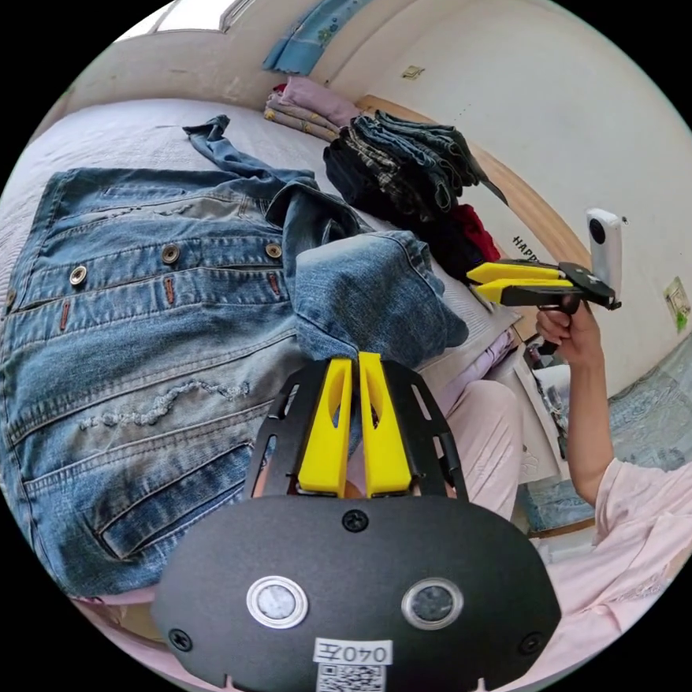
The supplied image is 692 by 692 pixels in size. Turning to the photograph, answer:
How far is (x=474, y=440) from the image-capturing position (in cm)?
30.4

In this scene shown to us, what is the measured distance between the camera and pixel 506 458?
0.881 feet

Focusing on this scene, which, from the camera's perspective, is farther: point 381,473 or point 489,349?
point 489,349

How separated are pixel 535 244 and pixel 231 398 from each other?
1.275 metres

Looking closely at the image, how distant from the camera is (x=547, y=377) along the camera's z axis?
2.144ft

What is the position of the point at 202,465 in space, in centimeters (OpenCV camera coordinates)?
(-10.8, 8.8, 13.3)

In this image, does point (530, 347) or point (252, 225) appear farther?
point (530, 347)

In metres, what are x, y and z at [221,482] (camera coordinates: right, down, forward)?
(-0.097, 0.104, 0.136)

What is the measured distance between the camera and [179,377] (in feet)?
0.485

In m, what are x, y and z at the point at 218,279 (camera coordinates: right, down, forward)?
(-0.137, -0.071, 0.211)

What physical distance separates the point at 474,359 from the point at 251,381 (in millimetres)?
518

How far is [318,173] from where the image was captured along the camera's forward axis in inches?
26.69

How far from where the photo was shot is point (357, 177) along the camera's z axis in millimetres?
596

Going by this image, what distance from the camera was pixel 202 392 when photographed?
155 mm

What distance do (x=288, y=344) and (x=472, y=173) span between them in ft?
2.522

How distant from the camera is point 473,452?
0.294m

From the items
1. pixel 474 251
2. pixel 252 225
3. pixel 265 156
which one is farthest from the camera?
pixel 474 251

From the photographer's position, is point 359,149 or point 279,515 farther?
point 359,149

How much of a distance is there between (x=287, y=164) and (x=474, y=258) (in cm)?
74.2

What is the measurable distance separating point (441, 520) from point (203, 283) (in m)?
0.249

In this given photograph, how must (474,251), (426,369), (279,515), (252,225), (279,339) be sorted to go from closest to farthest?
(279,515)
(279,339)
(252,225)
(426,369)
(474,251)

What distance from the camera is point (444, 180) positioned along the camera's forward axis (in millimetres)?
525

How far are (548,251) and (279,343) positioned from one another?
122.7 centimetres
